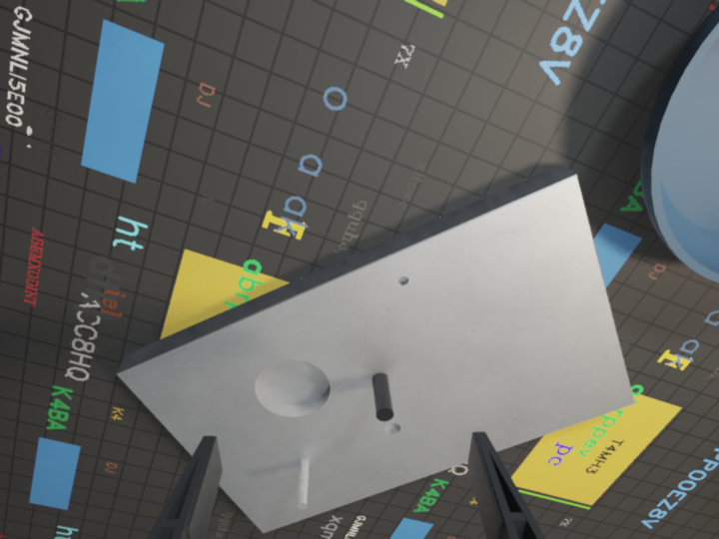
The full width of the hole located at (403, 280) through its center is 0.4 centimetres.
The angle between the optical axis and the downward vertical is 28°.
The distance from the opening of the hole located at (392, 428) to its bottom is 0.3 centimetres.
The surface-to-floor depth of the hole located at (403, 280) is 0.3 centimetres.
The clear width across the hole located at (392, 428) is 0.8 centimetres.
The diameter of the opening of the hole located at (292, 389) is 3.6 centimetres.
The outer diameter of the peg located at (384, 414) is 0.8 centimetres.
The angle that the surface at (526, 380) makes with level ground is 0°.
